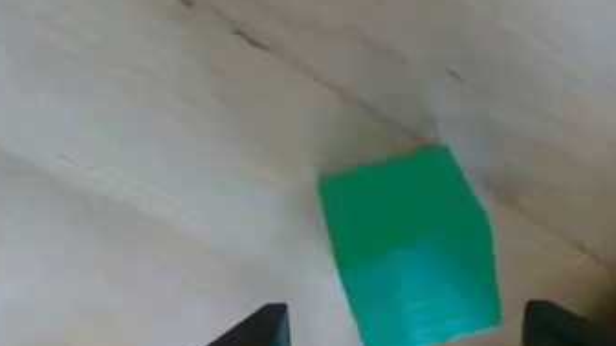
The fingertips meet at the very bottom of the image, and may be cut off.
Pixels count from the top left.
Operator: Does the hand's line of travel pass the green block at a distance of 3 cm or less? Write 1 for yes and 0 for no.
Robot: 1
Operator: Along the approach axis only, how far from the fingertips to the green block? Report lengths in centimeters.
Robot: ~1.9 cm.
